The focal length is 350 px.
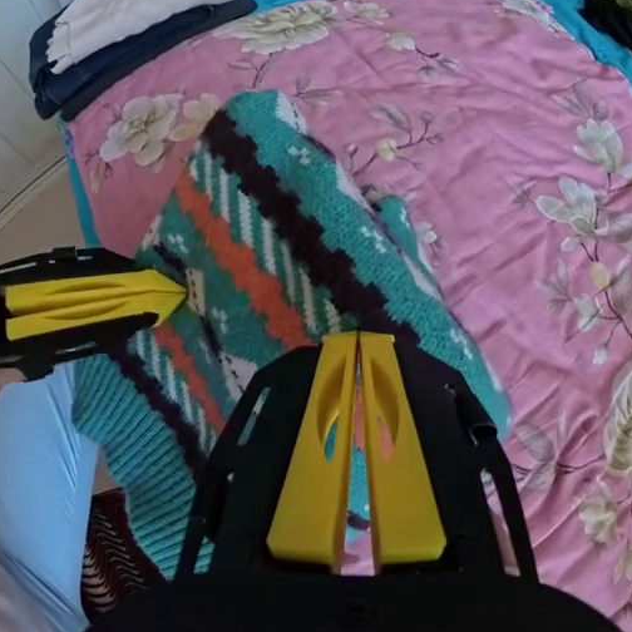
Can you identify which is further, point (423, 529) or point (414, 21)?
point (414, 21)

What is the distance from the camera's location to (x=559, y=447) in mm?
300

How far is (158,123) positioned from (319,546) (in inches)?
20.11

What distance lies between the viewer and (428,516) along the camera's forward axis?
59 mm

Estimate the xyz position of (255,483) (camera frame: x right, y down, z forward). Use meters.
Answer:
(-0.014, 0.036, 0.070)

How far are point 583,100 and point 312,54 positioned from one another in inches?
16.44

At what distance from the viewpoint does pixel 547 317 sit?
0.337 metres

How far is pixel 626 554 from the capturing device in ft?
0.818

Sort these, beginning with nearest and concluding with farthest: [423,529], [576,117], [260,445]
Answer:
[423,529] → [260,445] → [576,117]

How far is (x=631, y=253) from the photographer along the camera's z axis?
0.342 metres

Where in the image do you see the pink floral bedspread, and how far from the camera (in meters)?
[532, 223], 0.360 meters

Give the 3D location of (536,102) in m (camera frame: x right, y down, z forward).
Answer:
(0.309, -0.320, 0.395)

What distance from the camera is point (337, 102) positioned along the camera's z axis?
1.323 feet

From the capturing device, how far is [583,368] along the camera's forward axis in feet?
1.052

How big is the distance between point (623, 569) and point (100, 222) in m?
0.789

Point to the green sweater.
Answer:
[256, 248]

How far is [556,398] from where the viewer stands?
316 millimetres

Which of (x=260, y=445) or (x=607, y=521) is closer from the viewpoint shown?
(x=260, y=445)

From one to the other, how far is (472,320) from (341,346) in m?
0.278
